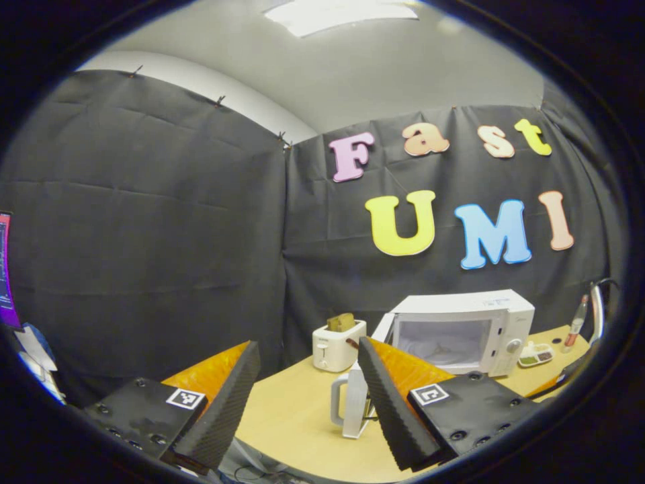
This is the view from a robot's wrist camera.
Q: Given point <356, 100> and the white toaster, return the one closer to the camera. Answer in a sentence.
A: The nearer one is the white toaster.
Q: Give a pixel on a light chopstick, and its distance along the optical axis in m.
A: I'd need a view that shows the light chopstick, and this one doesn't.
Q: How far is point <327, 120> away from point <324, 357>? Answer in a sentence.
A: I'd say 3.21m.
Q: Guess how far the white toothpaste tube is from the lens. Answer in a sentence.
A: There isn't a white toothpaste tube in this view.
